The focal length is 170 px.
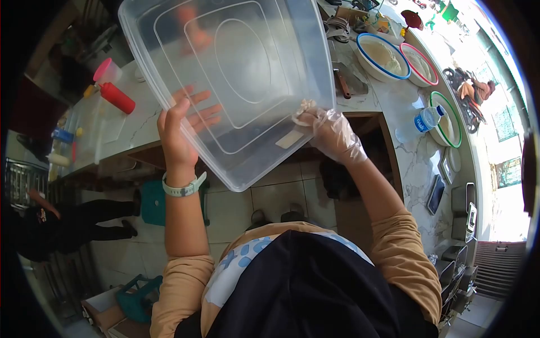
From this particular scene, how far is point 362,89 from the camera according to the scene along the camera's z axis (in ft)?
1.682

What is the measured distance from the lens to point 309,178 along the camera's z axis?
1.280 meters

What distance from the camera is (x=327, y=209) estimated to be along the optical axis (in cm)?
119.7

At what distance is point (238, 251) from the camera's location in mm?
249

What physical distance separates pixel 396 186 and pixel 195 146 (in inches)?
24.82

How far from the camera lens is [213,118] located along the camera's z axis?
0.895 feet

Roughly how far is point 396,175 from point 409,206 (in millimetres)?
123

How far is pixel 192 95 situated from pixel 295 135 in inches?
8.43

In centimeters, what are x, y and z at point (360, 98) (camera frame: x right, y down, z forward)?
(33.4, -27.0, 53.3)

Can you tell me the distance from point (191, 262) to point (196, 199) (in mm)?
117

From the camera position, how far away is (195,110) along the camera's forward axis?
9.89 inches

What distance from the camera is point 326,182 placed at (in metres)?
0.968

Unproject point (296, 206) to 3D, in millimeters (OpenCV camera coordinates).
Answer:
(195, 247, 1242)

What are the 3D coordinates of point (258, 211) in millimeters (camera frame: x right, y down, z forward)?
(-79, 276, 1209)

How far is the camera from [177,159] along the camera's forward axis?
0.680 feet

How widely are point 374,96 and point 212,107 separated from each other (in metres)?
0.598

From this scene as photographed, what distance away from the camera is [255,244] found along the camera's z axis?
10.25 inches
